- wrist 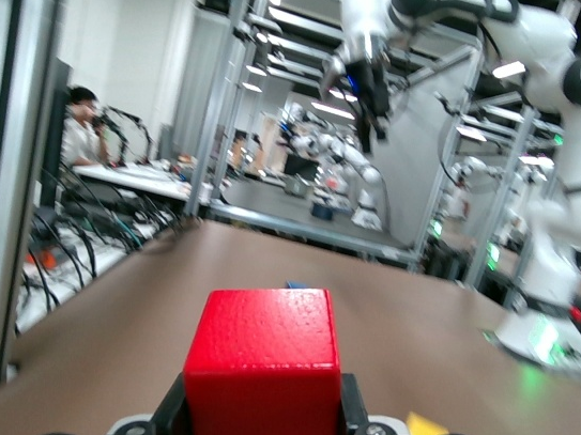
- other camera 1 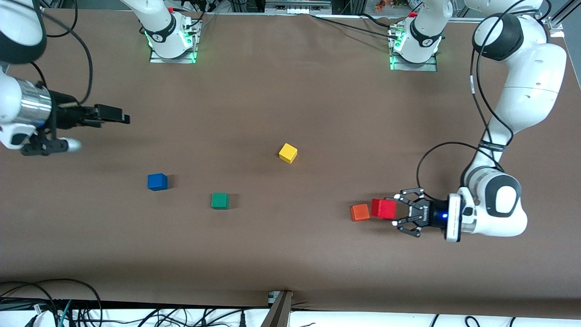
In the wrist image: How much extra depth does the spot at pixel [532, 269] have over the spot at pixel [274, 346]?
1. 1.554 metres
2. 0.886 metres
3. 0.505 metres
2. 0.886 metres
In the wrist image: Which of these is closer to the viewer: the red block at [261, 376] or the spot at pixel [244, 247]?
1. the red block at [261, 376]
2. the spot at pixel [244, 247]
1. the red block at [261, 376]
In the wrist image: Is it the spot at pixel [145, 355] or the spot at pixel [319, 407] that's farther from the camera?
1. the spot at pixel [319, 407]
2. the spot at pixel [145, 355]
2. the spot at pixel [145, 355]
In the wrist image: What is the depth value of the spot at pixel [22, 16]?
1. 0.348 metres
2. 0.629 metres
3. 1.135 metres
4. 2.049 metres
1. 0.348 metres
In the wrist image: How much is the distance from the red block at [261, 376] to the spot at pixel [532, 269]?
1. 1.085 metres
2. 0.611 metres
1. 1.085 metres
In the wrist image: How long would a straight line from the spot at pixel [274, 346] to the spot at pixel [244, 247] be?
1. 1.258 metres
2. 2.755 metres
1. 1.258 metres
